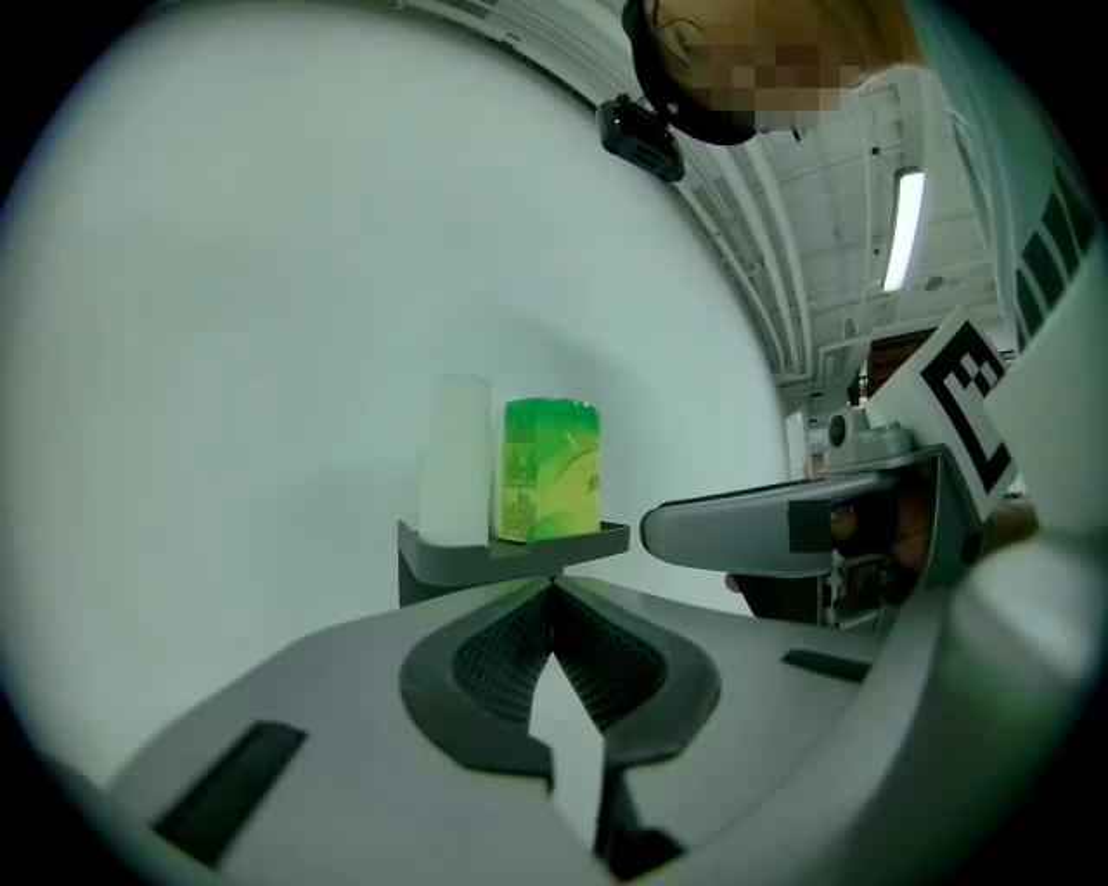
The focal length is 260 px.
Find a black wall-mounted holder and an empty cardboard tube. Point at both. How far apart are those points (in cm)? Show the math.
Black wall-mounted holder: pixel (511, 552), depth ~ 14.2 cm
Empty cardboard tube: pixel (459, 457), depth ~ 13.4 cm
Difference across the image ~ 6.1 cm
Depth difference = 14.2 - 13.4 = 0.8 cm
Distance = sqrt(difference across the image**2 + depth difference**2) = sqrt(6.1**2 + 0.8**2) = 6.2 cm
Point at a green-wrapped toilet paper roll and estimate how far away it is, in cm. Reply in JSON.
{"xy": [551, 469], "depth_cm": 17.2}
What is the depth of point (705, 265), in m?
0.825
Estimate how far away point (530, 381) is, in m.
0.267
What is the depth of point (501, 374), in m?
0.246
